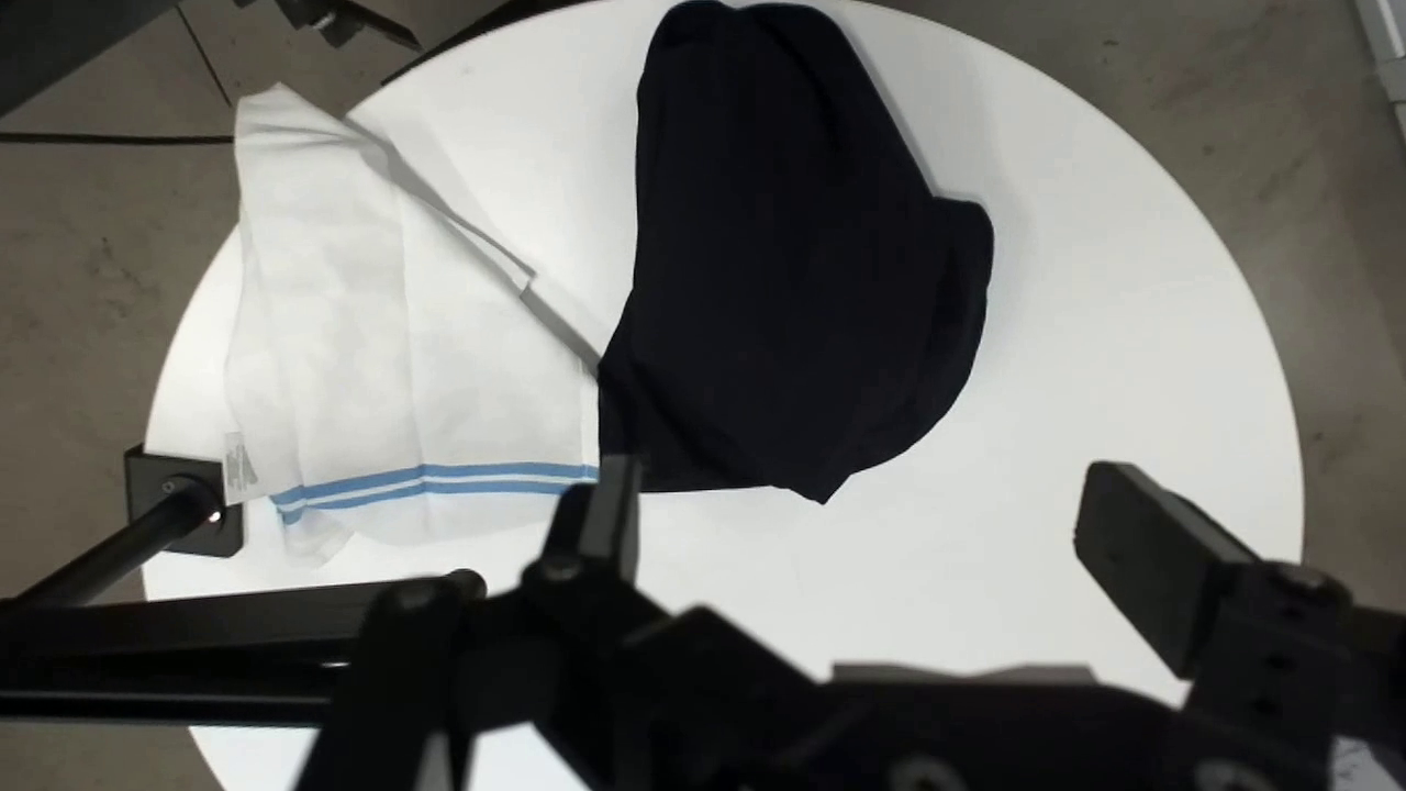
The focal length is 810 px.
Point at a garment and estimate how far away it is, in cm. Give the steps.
Pixel: (788, 358)
Endpoints: (639, 236), (987, 283)
Apparent size = sqrt((987 - 639)^2 + (283 - 236)^2) = 351 px
True size: about 21.1 cm
Distance = focal length * true size / apparent size = 810 * 21.1 / 351 = 48.7 cm
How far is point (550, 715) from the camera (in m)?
0.115
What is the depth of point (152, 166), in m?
1.362
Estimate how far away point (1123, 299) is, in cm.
55.7
